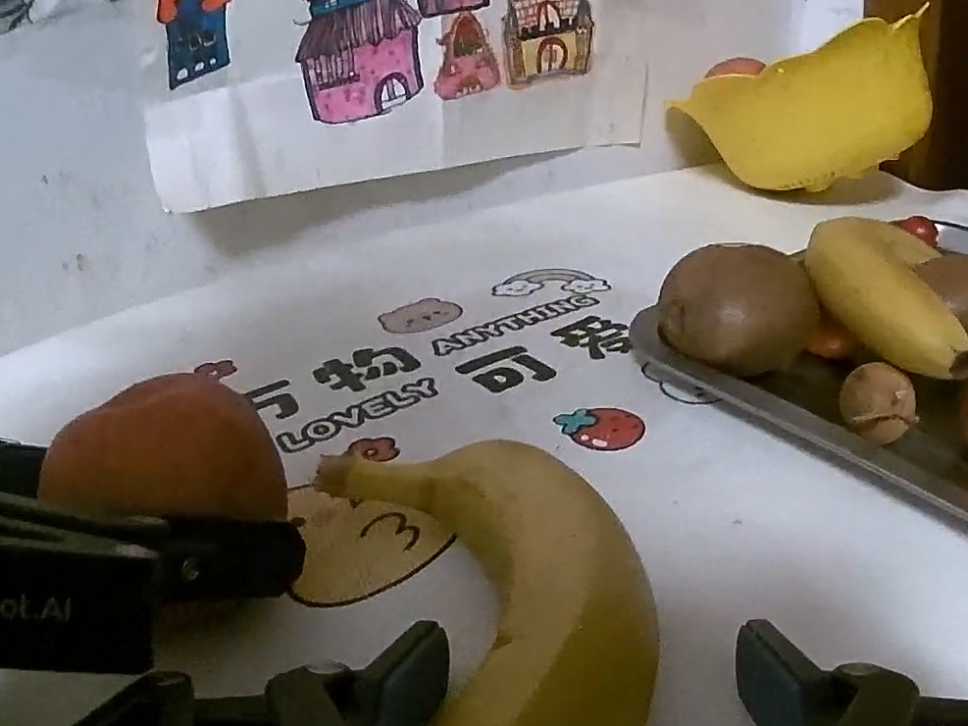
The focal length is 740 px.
Question: the kiwi seen at column 738, row 306 how wide
Answer: 5.9 centimetres

Question: What depth would a depth sensor at the camera report for the kiwi seen at column 738, row 306?
Answer: 25.8 centimetres

